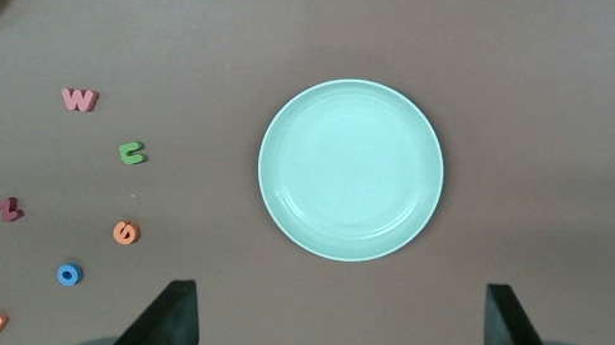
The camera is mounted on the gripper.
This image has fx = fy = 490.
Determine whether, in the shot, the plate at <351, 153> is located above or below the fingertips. above
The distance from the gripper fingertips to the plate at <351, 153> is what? 379mm
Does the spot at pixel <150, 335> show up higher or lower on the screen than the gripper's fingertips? lower
